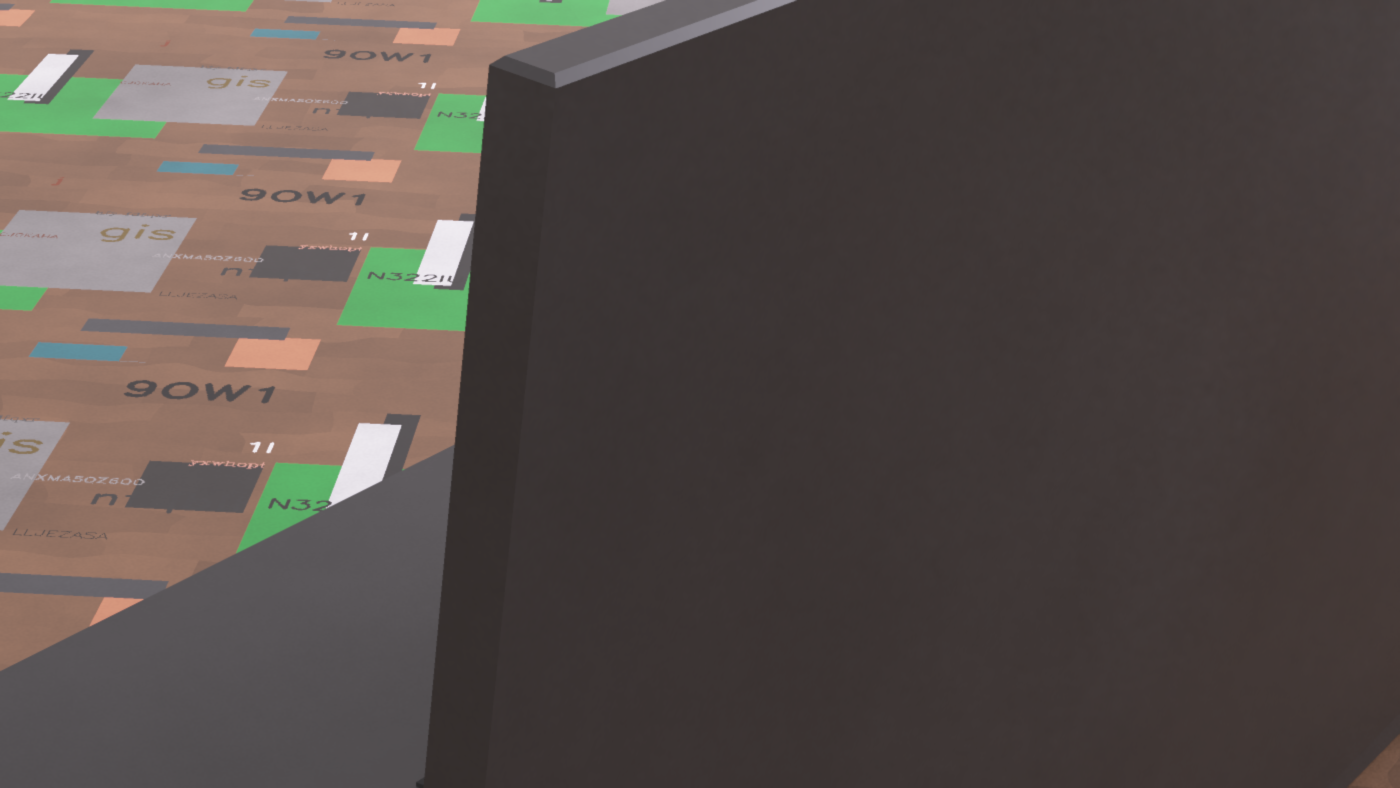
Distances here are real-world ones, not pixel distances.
From the point at (1354, 29) to the point at (320, 127) it is 60.7 cm.
Checking the point at (1354, 29) against the point at (181, 585), the farther from the camera turns out to be the point at (181, 585).
From the lens, the point at (765, 128) is about 31.6 cm away.
Of the point at (858, 566) and the point at (320, 127), the more distant from the viewpoint is the point at (320, 127).
Looking through the camera, the point at (790, 48) is about 31.5 cm away.
The range from the camera to the point at (16, 524) is 72.0 cm.
